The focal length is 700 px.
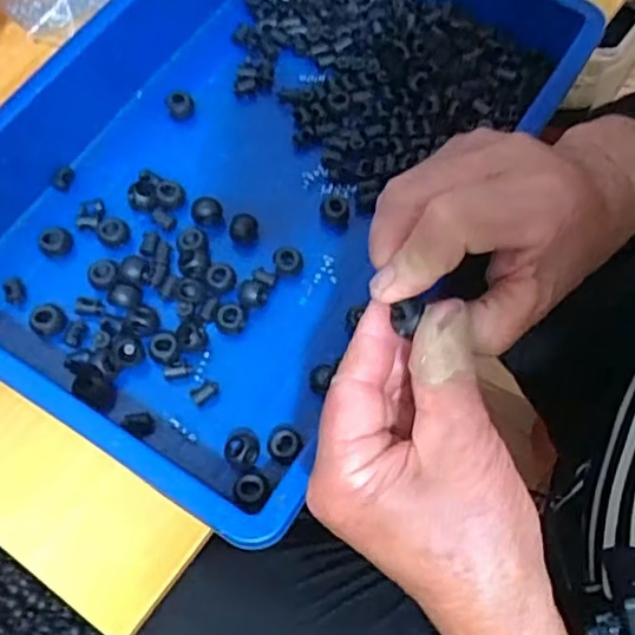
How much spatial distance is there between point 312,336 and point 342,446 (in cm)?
15.3

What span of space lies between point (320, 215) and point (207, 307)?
88 millimetres

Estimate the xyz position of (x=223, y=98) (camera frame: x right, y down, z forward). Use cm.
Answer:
(-6.1, -14.2, 46.4)

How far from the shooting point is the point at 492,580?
0.746 feet

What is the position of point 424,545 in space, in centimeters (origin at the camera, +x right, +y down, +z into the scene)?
(3.6, 7.7, 23.2)

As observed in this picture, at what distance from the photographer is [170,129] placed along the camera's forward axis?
0.45 m

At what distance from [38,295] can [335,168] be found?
0.19 metres

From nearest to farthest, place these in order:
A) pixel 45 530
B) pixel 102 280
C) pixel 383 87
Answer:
1. pixel 45 530
2. pixel 102 280
3. pixel 383 87

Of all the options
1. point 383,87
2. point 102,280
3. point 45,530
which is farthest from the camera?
point 383,87

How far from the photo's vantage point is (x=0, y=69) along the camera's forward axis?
469 mm

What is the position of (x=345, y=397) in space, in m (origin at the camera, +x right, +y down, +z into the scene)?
(0.010, 0.029, 0.254)

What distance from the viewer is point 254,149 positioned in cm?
44.2

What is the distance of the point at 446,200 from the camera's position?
0.779ft

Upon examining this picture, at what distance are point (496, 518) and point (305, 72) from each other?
0.33 meters

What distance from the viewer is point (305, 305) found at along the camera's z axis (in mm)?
402

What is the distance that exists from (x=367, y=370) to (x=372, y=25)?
29.2 cm

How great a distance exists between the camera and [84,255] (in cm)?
41.9

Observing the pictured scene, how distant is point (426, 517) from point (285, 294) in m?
0.20

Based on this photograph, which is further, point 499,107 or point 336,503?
point 499,107

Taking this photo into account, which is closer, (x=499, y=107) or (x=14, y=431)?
(x=14, y=431)

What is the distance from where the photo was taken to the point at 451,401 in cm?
24.1

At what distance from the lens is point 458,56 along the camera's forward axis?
445 millimetres
